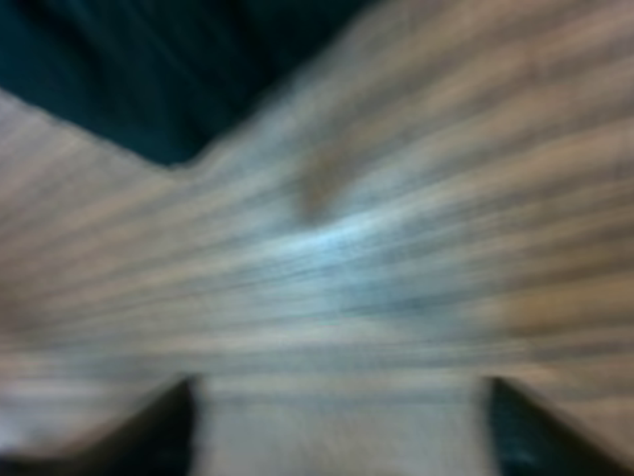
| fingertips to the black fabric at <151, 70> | 7.9 cm |
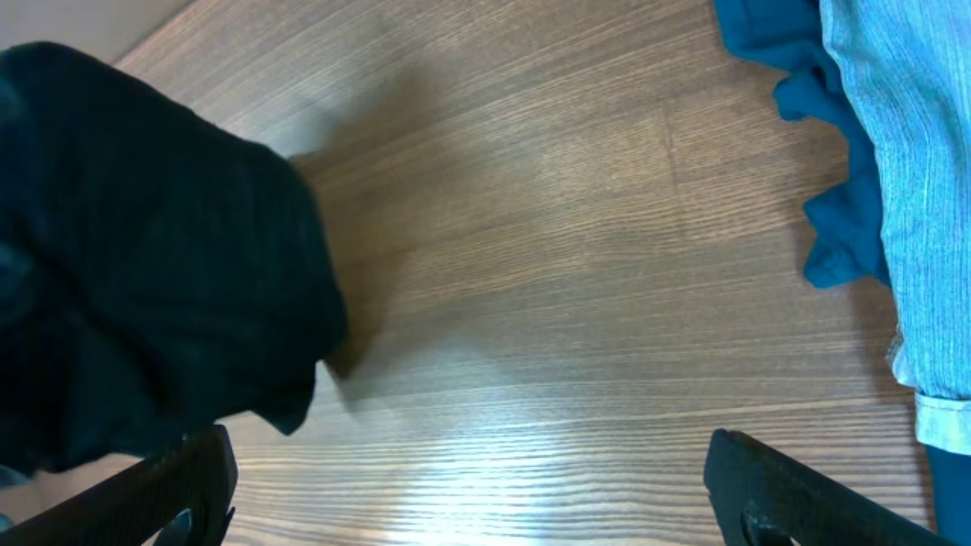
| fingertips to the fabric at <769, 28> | 32.8 cm |
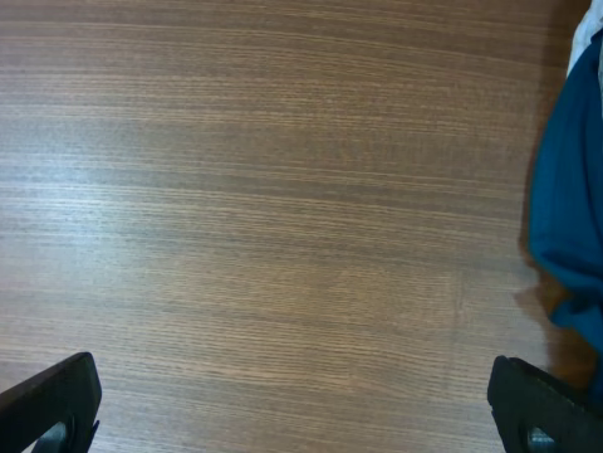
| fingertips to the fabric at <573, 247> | 28.2 cm |
